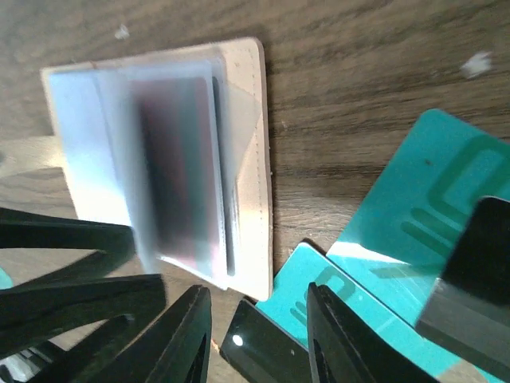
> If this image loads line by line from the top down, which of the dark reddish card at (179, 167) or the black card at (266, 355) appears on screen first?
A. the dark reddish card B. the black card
A. the dark reddish card
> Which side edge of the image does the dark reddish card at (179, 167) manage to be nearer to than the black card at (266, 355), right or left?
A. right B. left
B. left
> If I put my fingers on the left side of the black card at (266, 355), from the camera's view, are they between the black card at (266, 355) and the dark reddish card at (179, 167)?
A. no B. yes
B. yes
